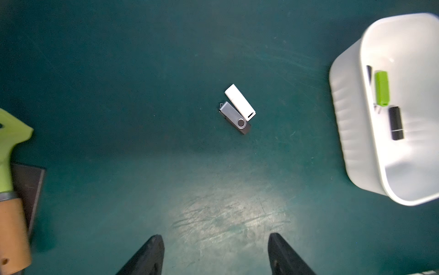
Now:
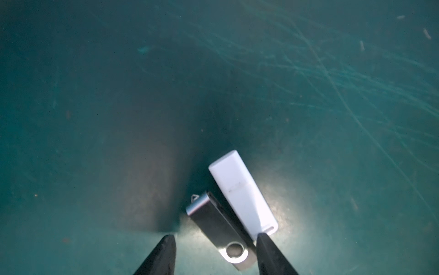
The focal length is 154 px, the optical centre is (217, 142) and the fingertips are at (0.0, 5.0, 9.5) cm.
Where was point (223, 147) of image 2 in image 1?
[228, 84]
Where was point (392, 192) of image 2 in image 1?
[295, 95]
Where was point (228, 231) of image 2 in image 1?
[237, 115]
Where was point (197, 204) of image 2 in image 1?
[223, 105]
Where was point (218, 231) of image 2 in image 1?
[233, 115]
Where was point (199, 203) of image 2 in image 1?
[224, 105]
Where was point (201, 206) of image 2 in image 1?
[224, 106]
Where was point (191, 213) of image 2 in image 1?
[221, 109]
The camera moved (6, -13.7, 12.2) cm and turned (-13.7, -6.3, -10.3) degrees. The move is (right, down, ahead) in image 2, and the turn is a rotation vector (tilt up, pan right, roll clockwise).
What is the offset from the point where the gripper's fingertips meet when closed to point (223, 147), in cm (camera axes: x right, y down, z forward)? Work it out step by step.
Same point in image 1: (228, 84)
Lens distortion: small, but non-square pixels can throw off triangulation
Estimated depth ≈ 9.3 cm
Right of the camera = (x − centre x) × depth ÷ focal length = (223 − 217) × 9.3 ÷ 154 = 0.4 cm
Down from the camera = (y − centre y) × depth ÷ focal length = (147 − 142) × 9.3 ÷ 154 = 0.3 cm
Offset = (right, down, depth) − fingertips = (0.4, 0.3, 9.3) − (0.0, 5.0, 9.5) = (0.4, -4.7, -0.2) cm
If I closed now, would that point be between the fingertips? no
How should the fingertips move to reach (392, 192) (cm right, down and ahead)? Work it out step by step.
Same point in image 1: (295, 95)
Lens distortion: small, but non-square pixels can throw off triangulation
Estimated depth ≈ 10.1 cm
Right of the camera ≈ 11.6 cm
Down from the camera ≈ 3.0 cm
Offset = (right, down, depth) − fingertips = (11.6, 3.0, 10.1) − (0.0, 5.0, 9.5) = (11.6, -2.0, 0.6) cm
If I closed now, would that point be between the fingertips? no
